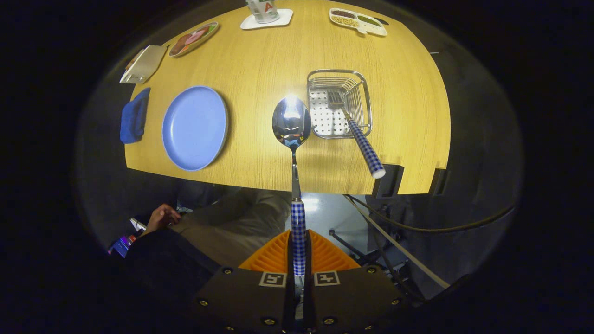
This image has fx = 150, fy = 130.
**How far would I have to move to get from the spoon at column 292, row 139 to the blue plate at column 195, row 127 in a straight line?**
26.9 centimeters

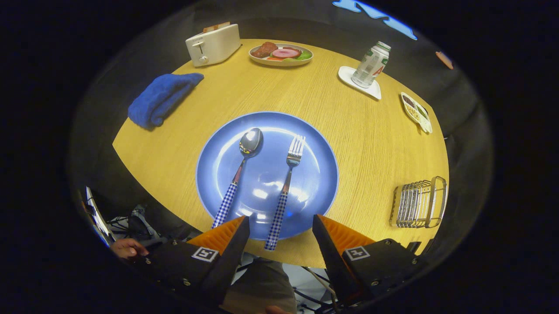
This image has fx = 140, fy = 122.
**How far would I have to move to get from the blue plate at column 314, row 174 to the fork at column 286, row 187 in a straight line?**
4.9 centimeters

